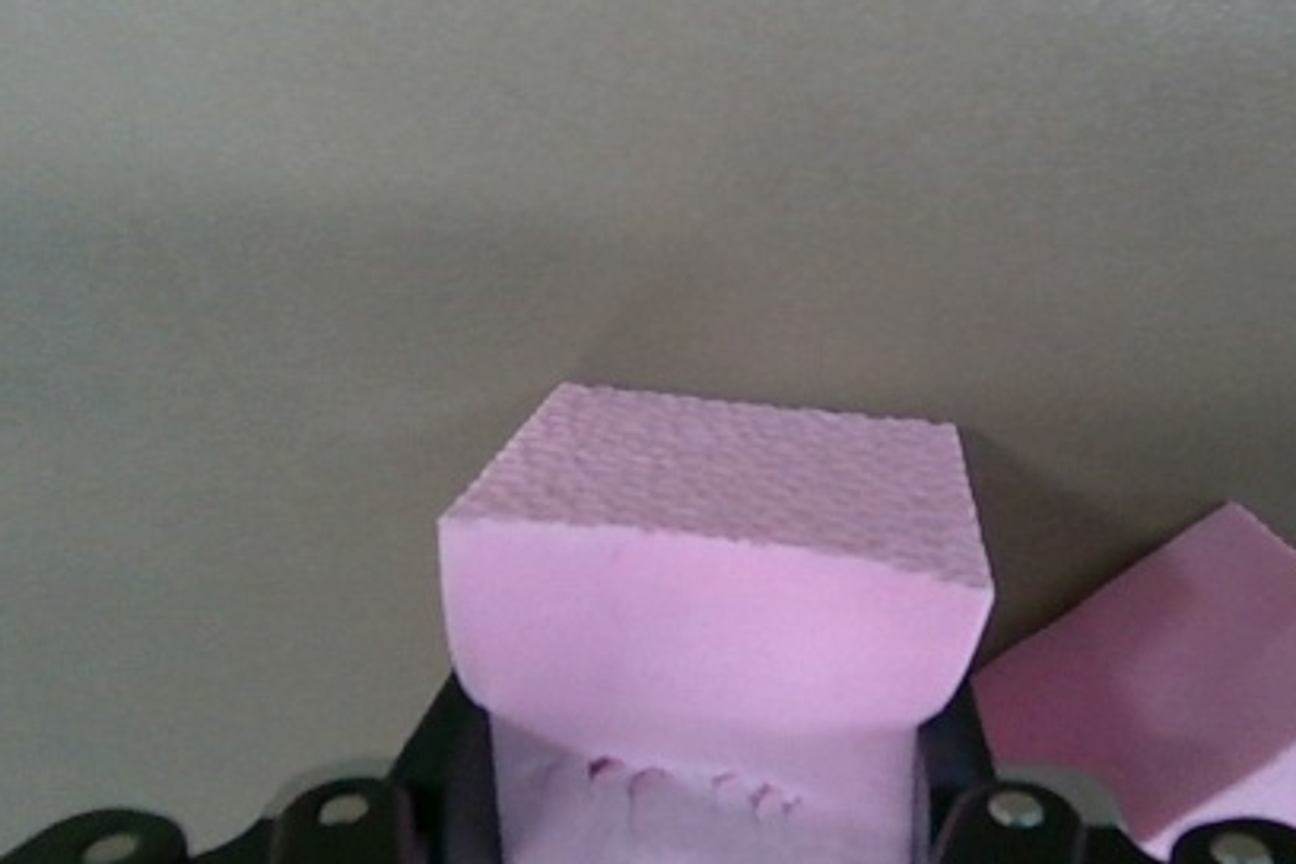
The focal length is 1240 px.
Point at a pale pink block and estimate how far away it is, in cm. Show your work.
Position in the image: (719, 605)
Endpoints: (489, 709), (931, 712)
Apparent size = sqrt((931 - 489)^2 + (712 - 709)^2) = 442 px
Actual size ≈ 4.9 cm
Distance from the camera = focal length * actual size / apparent size = 1240 * 4.9 / 442 = 13.7 cm
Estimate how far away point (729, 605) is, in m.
0.132
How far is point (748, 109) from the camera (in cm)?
18.3
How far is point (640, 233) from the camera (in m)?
0.185
